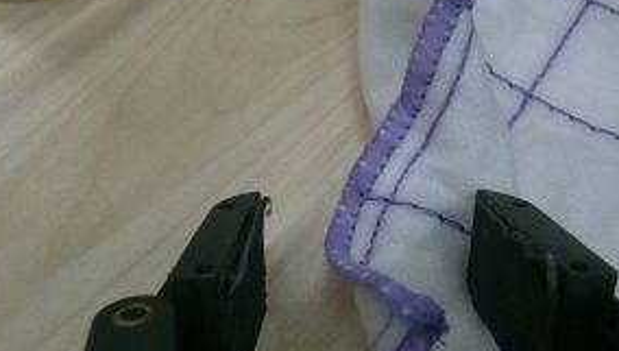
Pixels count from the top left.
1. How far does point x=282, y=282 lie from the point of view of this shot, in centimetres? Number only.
11.4
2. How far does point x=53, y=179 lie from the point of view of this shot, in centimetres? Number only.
12.6
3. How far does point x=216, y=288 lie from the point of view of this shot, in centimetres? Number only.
6.7
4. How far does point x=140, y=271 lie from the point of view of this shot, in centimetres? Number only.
11.6
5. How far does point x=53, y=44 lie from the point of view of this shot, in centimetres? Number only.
14.4
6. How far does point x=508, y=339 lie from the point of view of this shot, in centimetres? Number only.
7.8
